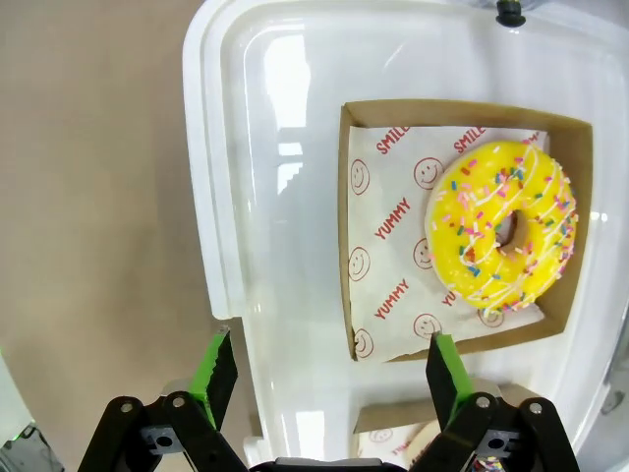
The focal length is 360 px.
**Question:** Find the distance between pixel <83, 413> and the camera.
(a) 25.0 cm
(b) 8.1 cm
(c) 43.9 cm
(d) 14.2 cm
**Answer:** (a)

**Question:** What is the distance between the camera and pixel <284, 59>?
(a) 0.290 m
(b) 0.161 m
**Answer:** (b)

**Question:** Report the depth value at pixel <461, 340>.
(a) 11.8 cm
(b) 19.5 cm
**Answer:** (b)

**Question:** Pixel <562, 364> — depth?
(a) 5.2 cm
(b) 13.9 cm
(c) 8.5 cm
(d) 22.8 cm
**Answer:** (d)

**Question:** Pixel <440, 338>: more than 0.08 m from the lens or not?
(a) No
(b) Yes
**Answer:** (b)

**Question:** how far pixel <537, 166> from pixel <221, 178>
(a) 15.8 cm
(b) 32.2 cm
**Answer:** (a)

